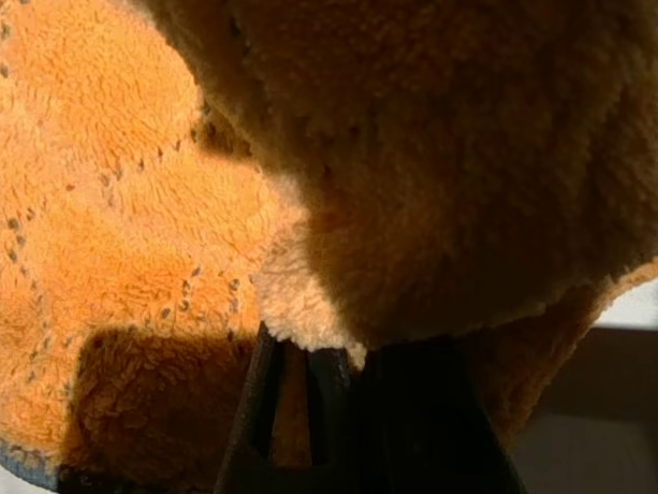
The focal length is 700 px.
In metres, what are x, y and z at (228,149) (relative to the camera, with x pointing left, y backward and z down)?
(0.017, -0.118, -0.016)

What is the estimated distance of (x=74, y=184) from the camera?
4.68 inches

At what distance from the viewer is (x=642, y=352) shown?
14.3 cm

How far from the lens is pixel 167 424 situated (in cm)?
12.0

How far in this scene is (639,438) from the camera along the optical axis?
5.95 inches

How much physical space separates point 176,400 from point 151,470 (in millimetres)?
14

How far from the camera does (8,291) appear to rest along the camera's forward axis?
125 millimetres

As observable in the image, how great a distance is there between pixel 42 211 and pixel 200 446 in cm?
5.0

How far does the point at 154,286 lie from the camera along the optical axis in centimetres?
12.1

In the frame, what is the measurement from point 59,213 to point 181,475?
5.1 centimetres

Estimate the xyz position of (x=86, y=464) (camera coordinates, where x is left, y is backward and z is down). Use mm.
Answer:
(43, -120, 39)

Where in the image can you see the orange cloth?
(254, 158)

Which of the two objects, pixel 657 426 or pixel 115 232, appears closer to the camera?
pixel 115 232

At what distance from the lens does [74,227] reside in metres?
0.121

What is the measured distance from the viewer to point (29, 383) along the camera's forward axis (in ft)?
0.402

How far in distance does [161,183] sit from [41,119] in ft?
0.077
